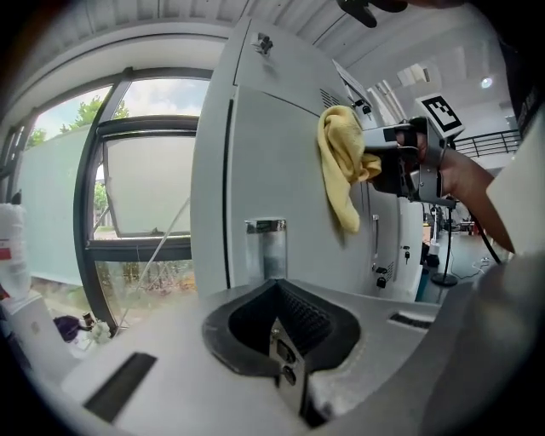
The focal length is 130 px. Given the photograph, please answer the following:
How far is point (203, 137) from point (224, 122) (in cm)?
3.0

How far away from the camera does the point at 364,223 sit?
0.763 ft

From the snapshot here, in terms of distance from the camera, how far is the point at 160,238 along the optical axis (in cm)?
63.4

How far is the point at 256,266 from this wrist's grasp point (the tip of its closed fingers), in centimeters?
2.5

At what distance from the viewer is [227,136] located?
119 mm

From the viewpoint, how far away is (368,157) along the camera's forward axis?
0.146 m

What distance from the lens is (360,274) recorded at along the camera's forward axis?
0.225m

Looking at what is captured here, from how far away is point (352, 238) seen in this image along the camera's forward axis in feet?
0.668

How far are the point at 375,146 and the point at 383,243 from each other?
29.6 cm

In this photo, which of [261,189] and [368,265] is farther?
[368,265]

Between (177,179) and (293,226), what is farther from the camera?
(177,179)

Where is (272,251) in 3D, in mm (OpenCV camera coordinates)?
(-1, 33, 119)

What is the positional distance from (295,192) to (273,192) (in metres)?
0.028

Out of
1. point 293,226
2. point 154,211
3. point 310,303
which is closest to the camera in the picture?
point 310,303

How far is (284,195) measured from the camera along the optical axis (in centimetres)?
13.0

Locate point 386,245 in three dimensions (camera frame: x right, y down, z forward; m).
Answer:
(0.335, 0.088, 0.307)

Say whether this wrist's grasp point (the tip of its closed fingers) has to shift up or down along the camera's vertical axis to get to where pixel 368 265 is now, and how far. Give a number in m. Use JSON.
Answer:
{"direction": "down", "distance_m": 0.060}

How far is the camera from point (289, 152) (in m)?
0.140

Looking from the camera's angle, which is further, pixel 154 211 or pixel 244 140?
pixel 154 211

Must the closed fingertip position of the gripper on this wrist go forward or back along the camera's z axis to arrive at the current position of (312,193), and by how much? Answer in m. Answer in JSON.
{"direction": "forward", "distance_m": 0.045}

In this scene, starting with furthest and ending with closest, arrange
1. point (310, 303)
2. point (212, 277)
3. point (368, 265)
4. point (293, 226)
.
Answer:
point (368, 265) > point (293, 226) > point (212, 277) > point (310, 303)

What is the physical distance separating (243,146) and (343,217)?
142mm

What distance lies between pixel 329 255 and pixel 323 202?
2.98 inches

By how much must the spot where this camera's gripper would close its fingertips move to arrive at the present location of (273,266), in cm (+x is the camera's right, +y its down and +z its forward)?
(-0.8, -0.5, 0.8)

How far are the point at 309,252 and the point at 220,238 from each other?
0.329 feet

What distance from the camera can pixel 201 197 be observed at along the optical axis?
0.107 m

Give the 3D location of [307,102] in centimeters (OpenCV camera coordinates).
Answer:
(6.0, -20.1, 17.9)
